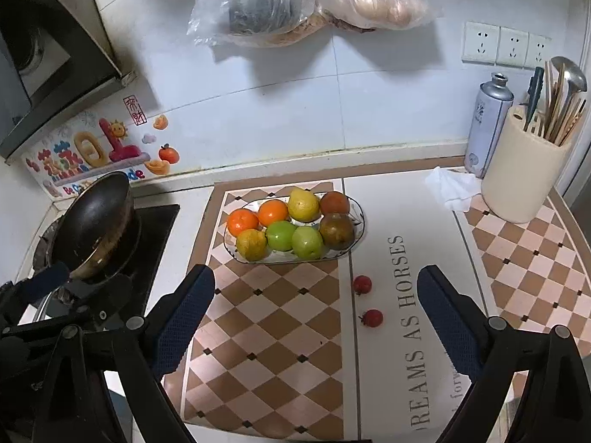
[request] Is the brown fruit at <336, 228> more than 3 in in width?
[1] Yes
[2] No
[reply] 2
[request] What's the distance from my viewpoint to the brown fruit at <336, 228>?
[1] 17.0 in
[2] 10.1 in
[reply] 1
[request] I'd like the distance from the camera to the green fruit at <279, 232>.
[1] 8.2 in
[2] 38.8 in
[3] 17.8 in
[reply] 3
[request] Tell me how far into the scene the cream utensil holder sits, measured from the camera.
[1] 50.1 in
[2] 32.6 in
[3] 21.3 in
[4] 13.9 in
[reply] 4
[request] Give me the depth of the spray can.
[1] 15.8 in
[2] 10.0 in
[3] 25.0 in
[reply] 1
